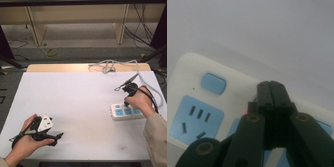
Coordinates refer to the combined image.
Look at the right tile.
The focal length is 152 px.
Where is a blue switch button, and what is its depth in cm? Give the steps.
Location: (213, 83)
Edge pixels: (202, 78), (225, 88)
Apparent size = √((225 - 202)² + (88 - 78)²) = 25 px
Physical size ≈ 1.9 cm
Distance = focal length · physical size / apparent size = 152 · 1.9 / 25 = 11.6 cm
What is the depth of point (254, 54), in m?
0.140
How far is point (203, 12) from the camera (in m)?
0.141
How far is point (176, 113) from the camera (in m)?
0.113
